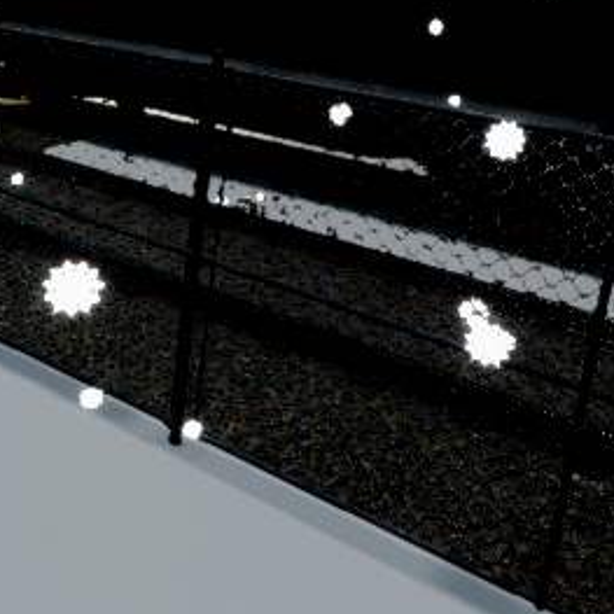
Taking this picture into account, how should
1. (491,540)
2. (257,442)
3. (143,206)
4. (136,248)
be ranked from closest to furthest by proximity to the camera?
(491,540)
(257,442)
(136,248)
(143,206)

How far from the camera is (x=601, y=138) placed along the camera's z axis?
9.42 ft

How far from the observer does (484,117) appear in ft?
10.1

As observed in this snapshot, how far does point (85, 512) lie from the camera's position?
12.8ft

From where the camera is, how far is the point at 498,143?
2.18m

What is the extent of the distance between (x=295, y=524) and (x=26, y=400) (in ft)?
6.10

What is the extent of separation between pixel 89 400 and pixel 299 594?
1623mm

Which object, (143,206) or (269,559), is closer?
(269,559)

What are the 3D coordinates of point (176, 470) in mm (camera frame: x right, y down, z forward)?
(-697, 824, 4309)

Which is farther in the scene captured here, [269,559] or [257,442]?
[257,442]

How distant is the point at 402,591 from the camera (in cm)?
368

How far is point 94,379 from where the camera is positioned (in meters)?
5.04

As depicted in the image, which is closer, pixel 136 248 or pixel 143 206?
pixel 136 248

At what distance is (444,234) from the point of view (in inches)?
353

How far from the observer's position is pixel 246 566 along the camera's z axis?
3.72 metres

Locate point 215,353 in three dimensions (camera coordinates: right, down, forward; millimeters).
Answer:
(-622, 270, 5355)

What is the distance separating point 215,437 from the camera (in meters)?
4.60

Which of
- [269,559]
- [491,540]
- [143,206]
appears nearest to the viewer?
[269,559]

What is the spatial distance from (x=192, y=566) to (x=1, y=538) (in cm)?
87

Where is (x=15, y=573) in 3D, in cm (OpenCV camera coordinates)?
(-123, 107, 348)

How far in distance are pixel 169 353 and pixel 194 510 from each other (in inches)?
60.2

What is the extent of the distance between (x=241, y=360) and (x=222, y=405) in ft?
1.63

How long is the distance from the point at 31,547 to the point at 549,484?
2.67m
